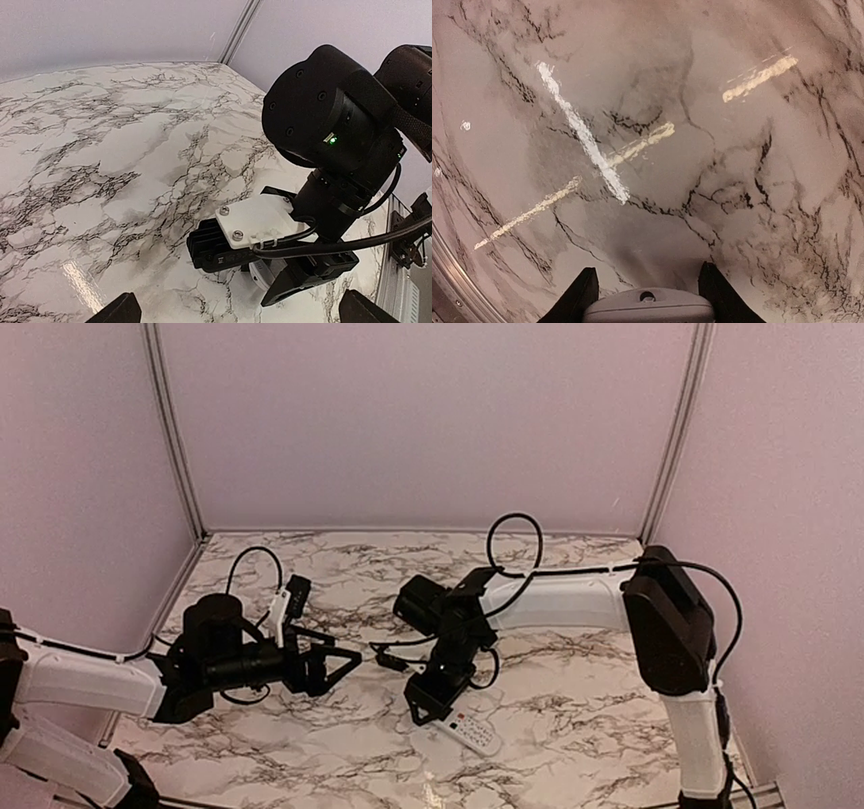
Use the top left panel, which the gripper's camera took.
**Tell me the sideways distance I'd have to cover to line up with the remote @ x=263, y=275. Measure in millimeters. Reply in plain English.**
I need to move sideways to line up with the remote @ x=263, y=275, and the move is 24 mm to the right.

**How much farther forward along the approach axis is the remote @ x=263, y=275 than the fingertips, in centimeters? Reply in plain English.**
Along the tool axis, the remote @ x=263, y=275 sits beyond the tool tip by 10.9 cm.

